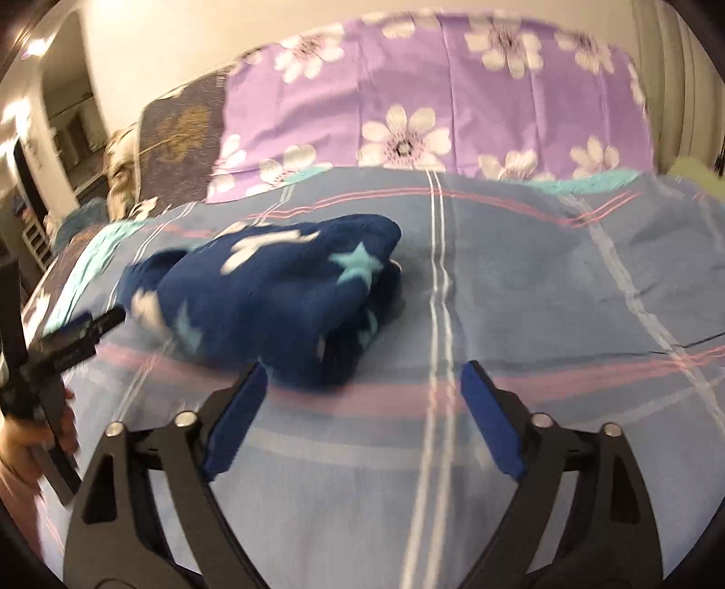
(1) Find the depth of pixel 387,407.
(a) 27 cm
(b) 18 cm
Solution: b
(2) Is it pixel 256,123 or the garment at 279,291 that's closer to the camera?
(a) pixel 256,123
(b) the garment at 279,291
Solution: b
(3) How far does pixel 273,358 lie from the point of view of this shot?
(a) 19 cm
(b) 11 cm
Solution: a
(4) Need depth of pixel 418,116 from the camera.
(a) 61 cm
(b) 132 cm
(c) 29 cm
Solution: a
